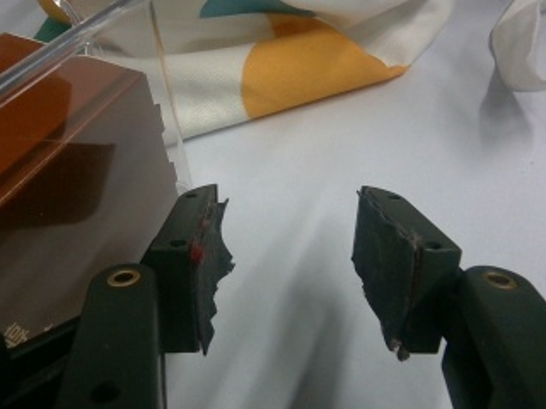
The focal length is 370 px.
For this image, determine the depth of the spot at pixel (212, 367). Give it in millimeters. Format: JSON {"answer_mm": 106}
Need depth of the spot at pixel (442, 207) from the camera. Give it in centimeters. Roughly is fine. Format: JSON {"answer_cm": 14}
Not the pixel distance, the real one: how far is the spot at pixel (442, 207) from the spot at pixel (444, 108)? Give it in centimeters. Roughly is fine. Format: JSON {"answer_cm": 6}
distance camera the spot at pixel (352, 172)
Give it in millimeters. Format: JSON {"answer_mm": 152}
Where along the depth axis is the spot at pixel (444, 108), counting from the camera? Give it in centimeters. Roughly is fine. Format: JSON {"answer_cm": 18}
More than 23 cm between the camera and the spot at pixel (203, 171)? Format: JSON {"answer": false}
